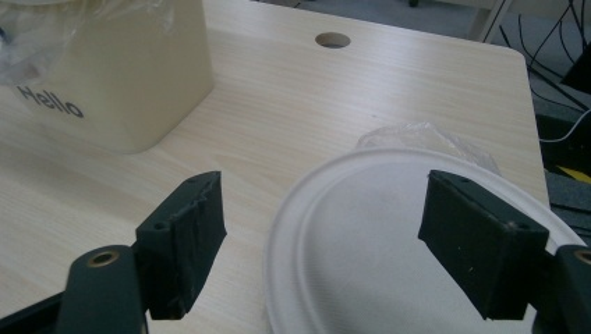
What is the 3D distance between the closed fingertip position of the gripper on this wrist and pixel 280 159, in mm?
162

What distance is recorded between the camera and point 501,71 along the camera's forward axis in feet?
1.242

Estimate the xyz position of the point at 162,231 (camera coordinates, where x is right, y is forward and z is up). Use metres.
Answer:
(-0.028, 0.064, -0.013)

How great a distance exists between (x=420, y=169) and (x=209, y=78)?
9.34 inches

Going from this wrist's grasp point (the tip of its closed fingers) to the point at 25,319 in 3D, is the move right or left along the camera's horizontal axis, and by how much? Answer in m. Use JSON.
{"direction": "left", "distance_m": 0.058}

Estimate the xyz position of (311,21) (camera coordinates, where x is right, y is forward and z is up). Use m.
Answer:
(0.027, 0.467, 0.228)

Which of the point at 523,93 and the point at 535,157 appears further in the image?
the point at 523,93

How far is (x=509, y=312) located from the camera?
70 mm

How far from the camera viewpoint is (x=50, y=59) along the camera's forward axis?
7.56 inches

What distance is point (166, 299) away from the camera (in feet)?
0.224

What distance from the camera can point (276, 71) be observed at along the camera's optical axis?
14.56 inches

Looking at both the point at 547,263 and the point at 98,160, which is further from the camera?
the point at 98,160

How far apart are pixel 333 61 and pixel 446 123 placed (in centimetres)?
15.9

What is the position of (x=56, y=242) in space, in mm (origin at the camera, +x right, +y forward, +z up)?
(-172, 217, -54)

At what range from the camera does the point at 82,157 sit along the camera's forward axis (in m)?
0.271

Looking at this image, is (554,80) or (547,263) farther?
(554,80)

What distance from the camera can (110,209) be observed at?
0.773 feet

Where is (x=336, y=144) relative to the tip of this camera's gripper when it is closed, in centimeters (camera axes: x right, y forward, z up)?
(3.1, 17.4, 3.1)

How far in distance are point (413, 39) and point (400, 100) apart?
16.0 cm

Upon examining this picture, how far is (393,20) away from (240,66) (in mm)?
1982

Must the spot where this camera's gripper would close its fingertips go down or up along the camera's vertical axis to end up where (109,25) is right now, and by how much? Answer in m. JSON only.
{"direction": "up", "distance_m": 0.103}

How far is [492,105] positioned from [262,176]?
268 mm

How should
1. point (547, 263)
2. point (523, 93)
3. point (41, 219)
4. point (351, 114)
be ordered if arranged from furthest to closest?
point (523, 93) > point (351, 114) > point (41, 219) > point (547, 263)

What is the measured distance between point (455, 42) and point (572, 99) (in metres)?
1.525

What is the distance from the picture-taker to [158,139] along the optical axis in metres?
0.282

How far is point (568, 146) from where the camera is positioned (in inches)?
48.43

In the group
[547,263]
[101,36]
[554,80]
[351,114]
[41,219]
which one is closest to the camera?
[547,263]
